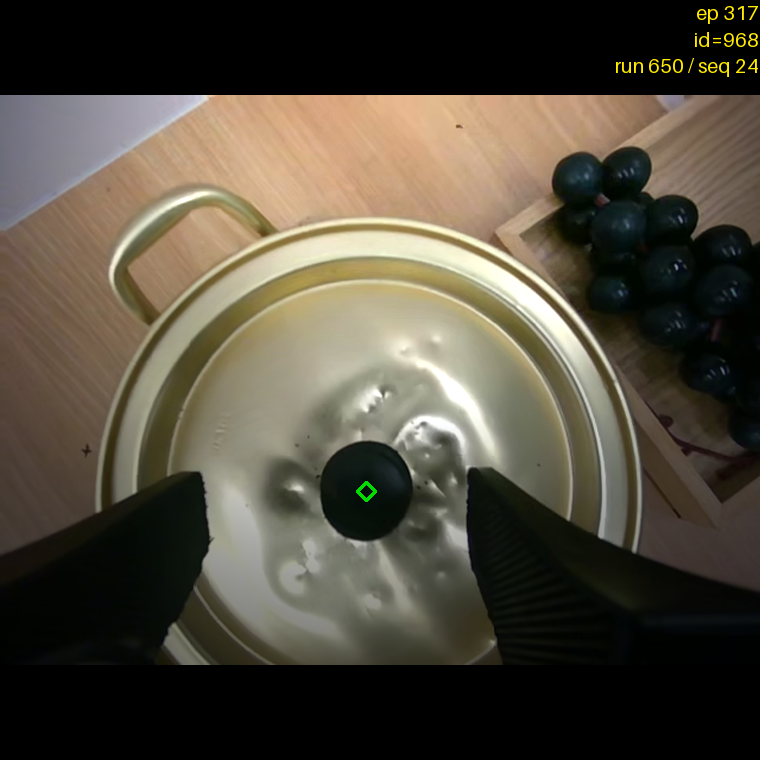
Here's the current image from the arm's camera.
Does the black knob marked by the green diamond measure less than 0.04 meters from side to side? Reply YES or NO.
YES
